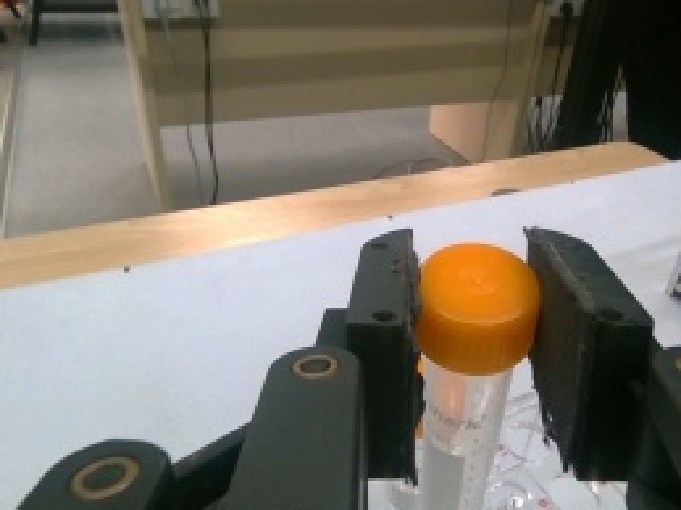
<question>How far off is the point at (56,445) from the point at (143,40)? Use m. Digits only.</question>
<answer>1.33</answer>
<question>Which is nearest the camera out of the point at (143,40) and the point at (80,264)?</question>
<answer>point at (80,264)</answer>
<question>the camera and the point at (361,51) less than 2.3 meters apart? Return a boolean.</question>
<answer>true</answer>
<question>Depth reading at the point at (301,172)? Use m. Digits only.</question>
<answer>2.16</answer>
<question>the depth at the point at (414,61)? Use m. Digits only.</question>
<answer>1.65</answer>
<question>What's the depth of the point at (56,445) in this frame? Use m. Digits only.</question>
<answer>0.28</answer>
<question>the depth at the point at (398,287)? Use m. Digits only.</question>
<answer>0.09</answer>
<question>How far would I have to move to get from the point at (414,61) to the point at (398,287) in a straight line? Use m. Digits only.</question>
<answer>1.67</answer>
